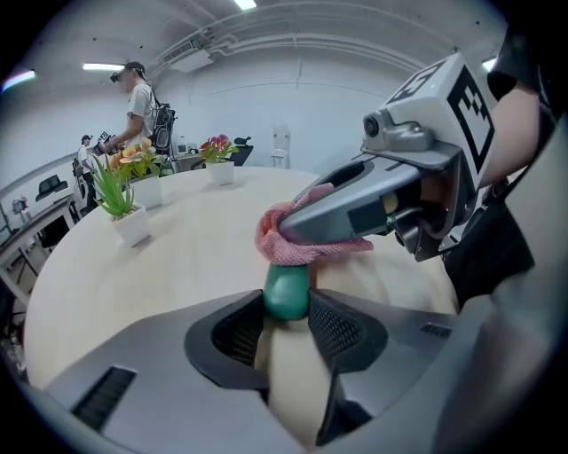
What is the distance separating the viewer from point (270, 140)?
246.9 centimetres

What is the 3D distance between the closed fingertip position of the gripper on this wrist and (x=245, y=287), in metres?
0.045

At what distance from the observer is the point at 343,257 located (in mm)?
160

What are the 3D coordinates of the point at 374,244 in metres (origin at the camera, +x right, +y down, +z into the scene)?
(0.144, 0.031, 0.188)

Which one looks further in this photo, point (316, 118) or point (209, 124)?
point (209, 124)

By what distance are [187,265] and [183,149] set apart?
4149 millimetres

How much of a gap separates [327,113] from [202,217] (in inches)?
114.31

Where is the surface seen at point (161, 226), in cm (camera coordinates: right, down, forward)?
(-21.0, 0.3, 18.5)

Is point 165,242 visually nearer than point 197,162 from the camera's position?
Yes

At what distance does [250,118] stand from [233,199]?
9.971 feet

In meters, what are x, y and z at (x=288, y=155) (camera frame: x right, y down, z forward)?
(0.100, -1.378, 2.487)

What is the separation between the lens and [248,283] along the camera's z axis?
0.398 ft

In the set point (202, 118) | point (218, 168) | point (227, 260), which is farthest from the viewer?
point (202, 118)

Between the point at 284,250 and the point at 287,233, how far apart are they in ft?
0.046

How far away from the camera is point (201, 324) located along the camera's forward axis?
5.4 centimetres

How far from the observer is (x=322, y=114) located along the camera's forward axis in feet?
6.723

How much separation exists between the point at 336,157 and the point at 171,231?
2.779 m

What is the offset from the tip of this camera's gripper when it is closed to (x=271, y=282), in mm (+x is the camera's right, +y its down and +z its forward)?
(-19, -4, 0)

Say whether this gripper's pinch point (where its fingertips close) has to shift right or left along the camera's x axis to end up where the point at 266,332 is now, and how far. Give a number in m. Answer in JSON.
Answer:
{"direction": "left", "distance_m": 0.021}

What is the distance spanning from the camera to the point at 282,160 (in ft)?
8.005

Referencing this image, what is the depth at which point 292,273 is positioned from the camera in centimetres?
11.4

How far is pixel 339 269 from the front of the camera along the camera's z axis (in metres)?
0.143

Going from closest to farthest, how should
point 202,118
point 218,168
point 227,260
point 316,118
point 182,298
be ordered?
point 182,298
point 227,260
point 218,168
point 316,118
point 202,118

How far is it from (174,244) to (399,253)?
13.20 inches

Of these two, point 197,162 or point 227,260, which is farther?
point 197,162

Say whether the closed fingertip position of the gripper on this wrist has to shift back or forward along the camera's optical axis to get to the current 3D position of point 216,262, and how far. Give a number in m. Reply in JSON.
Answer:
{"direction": "forward", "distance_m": 0.029}

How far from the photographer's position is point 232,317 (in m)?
0.067
